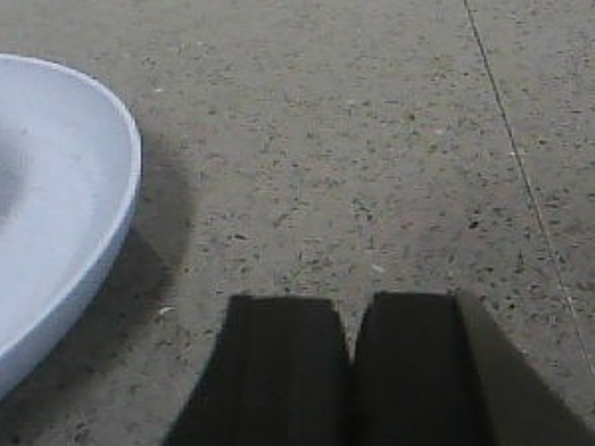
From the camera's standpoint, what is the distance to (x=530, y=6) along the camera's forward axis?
16.35 inches

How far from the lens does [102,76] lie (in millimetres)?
412

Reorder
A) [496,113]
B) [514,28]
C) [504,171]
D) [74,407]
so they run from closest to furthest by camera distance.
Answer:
[74,407], [504,171], [496,113], [514,28]

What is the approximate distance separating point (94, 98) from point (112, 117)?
17 millimetres

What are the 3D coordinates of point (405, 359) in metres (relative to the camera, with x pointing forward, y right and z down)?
(0.098, 0.011, 0.013)

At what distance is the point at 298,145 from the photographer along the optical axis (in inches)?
13.45

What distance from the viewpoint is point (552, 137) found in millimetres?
325

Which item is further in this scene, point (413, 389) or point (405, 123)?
point (405, 123)

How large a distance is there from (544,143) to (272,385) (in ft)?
0.82

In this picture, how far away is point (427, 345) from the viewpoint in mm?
100

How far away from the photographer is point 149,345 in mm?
264

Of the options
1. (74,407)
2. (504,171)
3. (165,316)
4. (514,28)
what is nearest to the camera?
(74,407)

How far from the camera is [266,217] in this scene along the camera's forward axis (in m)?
0.31

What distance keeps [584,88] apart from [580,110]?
0.02 m

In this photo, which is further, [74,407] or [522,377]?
[74,407]

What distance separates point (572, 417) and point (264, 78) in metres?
0.31

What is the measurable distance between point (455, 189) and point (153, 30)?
0.645 feet

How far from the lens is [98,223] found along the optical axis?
0.971ft

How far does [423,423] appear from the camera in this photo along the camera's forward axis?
0.09m

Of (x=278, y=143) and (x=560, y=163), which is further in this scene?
(x=278, y=143)

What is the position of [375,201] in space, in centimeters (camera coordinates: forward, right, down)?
(30.7, 2.4, -0.7)

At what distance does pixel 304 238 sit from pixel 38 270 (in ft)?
0.25

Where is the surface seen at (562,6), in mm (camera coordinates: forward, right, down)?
(411, 114, -93)
